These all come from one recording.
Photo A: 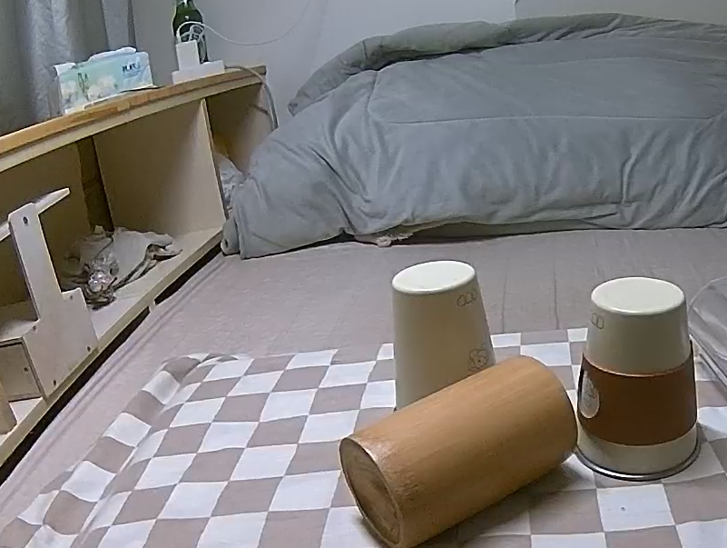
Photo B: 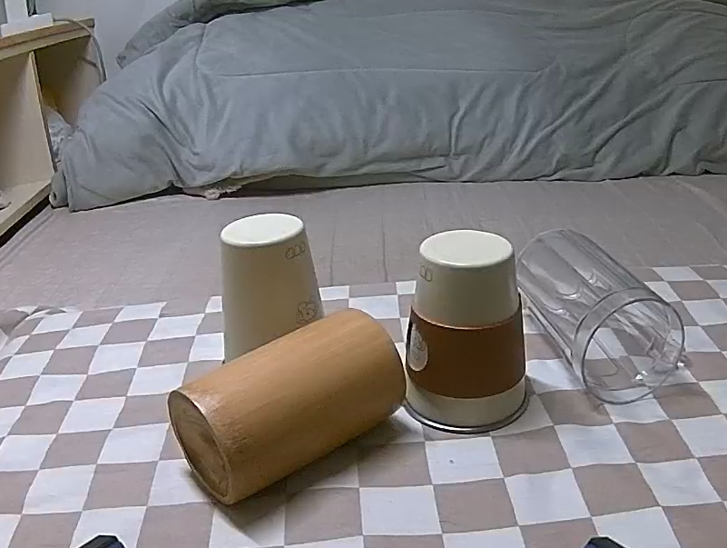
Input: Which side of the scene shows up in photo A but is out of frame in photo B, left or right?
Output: left
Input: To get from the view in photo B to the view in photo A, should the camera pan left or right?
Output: left
